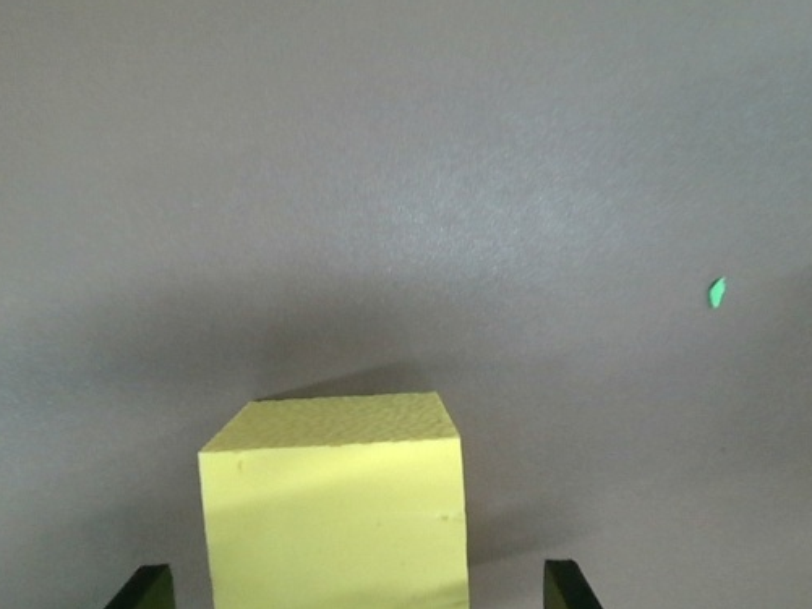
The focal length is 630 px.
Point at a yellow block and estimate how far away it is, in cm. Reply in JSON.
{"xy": [334, 501], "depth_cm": 12.8}
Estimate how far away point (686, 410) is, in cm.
20.2
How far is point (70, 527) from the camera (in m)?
0.20
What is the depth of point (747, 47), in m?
0.19
